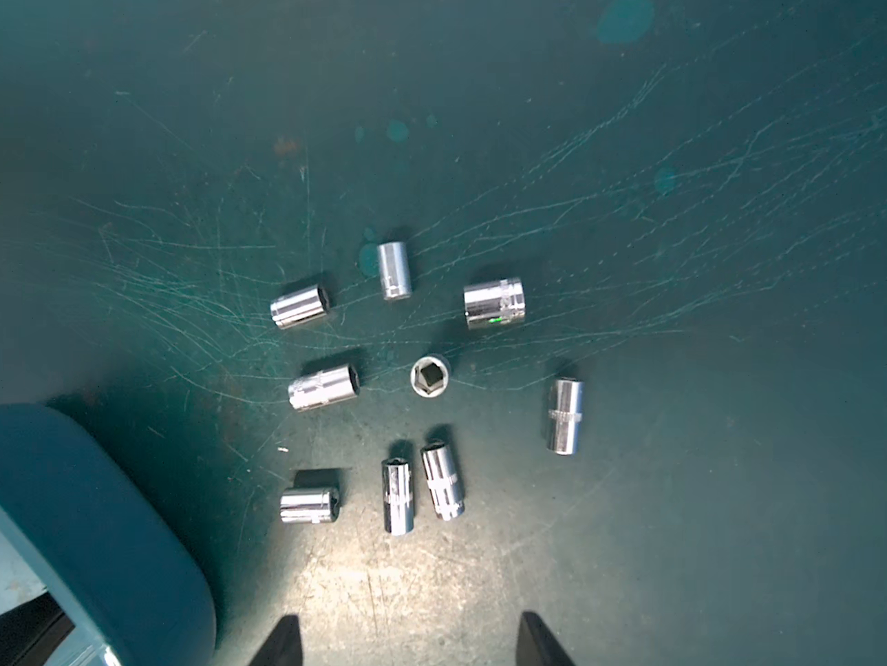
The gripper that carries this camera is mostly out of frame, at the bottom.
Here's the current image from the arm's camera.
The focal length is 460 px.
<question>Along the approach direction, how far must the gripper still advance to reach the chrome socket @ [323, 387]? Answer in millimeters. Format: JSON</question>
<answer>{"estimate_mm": 100}</answer>
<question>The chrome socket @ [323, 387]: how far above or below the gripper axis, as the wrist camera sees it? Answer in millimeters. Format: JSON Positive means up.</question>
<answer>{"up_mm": 10}</answer>
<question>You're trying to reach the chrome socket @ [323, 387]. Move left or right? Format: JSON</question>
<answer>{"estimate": "left"}</answer>
